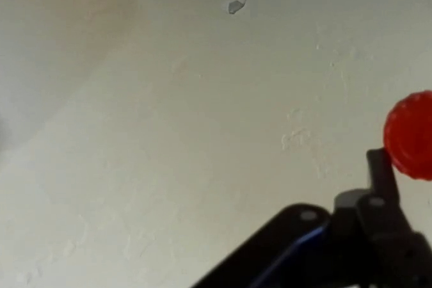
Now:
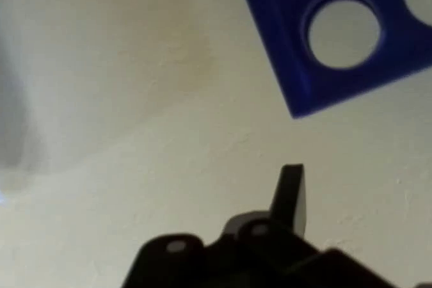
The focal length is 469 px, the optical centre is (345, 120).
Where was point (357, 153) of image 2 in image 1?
[287, 50]
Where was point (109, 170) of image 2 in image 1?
[69, 128]
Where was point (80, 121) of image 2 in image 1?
[29, 91]
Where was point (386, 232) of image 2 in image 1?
[332, 113]
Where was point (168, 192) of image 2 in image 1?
[128, 133]
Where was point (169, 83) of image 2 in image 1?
[99, 34]
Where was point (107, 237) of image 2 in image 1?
[86, 189]
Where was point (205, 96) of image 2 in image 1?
[136, 36]
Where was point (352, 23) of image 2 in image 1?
out of view
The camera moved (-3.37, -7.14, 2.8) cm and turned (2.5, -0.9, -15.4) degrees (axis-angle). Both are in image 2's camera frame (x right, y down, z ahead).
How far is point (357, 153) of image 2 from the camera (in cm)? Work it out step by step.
In image 1: (287, 50)
Lens distortion: small
Corrected for the turn = (287, 50) rotated by (-2.5, 0.9, 15.4) degrees = (312, 59)
Disparity in y = 59 − 153 = -94 px
Pixels from centre = 59 − 120 = -61 px
Depth = (focal length × move down − pixels from centre × move ahead) / disparity = (469 × (-7.14) − (-61) × 2.8) / (-94) = (-3348.66 − (-170.8)) / (-94) = -3177.86 / (-94) = 33.8 cm
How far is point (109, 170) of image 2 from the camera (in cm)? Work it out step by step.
In image 1: (69, 128)
Lens distortion: small
Corrected for the turn = (69, 128) rotated by (-2.5, 0.9, 15.4) degrees = (84, 76)
Disparity in y = 76 − 170 = -94 px
Pixels from centre = 76 − 120 = -44 px
Depth = (focal length × move down − pixels from centre × move ahead) / disparity = (469 × (-7.14) − (-44) × 2.8) / (-94) = (-3348.66 − (-123.2)) / (-94) = -3225.46 / (-94) = 34.3 cm
